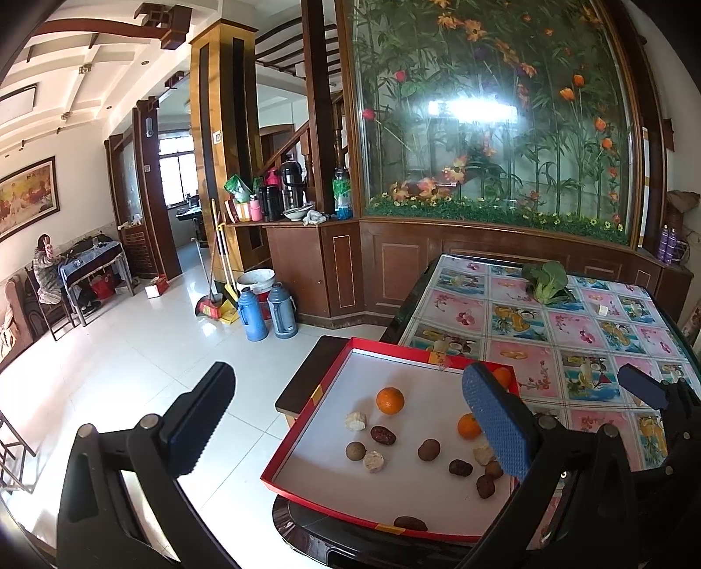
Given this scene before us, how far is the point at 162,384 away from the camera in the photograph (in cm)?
132.9

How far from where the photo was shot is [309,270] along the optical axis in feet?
5.55

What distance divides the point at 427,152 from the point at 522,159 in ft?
1.80

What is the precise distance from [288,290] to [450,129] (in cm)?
146.4

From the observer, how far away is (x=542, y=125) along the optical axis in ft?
3.16

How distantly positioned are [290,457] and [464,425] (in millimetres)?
201

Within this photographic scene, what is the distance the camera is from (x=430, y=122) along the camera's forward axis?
1.23 m

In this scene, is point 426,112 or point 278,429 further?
point 426,112

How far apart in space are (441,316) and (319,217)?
1176mm

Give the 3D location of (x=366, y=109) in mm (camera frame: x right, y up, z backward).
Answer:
(115, 1056, -1331)

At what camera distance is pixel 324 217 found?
155.1cm

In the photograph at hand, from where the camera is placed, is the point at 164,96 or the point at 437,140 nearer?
the point at 437,140

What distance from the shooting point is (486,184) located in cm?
126.5

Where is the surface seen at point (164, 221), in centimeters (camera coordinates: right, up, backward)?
(-236.4, 86.2, -281.5)

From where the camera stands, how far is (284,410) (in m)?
0.67

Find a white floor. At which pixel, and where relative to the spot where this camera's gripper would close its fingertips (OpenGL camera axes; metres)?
(245, 461), offset (-0.442, -0.714, -0.798)

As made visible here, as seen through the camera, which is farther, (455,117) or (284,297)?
(284,297)

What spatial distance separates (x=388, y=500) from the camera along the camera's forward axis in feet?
0.67
